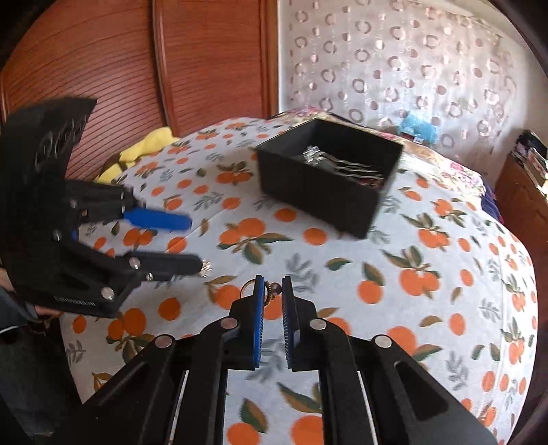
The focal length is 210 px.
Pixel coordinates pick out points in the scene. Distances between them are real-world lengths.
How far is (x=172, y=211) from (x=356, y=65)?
209.4 cm

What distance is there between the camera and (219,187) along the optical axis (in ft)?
0.815

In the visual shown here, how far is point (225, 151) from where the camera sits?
32.0cm

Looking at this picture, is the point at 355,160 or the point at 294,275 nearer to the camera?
the point at 294,275

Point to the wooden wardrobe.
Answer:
[136,68]

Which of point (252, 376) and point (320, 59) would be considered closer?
point (252, 376)

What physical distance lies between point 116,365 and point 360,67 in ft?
7.362

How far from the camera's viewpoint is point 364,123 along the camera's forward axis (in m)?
1.740

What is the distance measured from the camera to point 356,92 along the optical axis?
1.575m

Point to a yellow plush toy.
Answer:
[146,150]

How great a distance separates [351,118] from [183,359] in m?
2.237

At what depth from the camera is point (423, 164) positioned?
2.931 ft

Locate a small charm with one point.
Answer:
(274, 289)

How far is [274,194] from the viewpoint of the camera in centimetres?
22.5

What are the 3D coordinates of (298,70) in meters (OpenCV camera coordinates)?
(0.269, -1.671, 1.724)

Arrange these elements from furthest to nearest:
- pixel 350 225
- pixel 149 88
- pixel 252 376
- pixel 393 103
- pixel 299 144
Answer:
1. pixel 393 103
2. pixel 149 88
3. pixel 299 144
4. pixel 350 225
5. pixel 252 376

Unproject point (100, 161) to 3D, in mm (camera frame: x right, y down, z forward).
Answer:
(-688, -278, 599)

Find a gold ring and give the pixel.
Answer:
(248, 288)

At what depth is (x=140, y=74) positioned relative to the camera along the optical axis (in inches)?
21.57

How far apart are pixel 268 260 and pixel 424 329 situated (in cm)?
14.4

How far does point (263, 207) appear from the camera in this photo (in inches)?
8.62
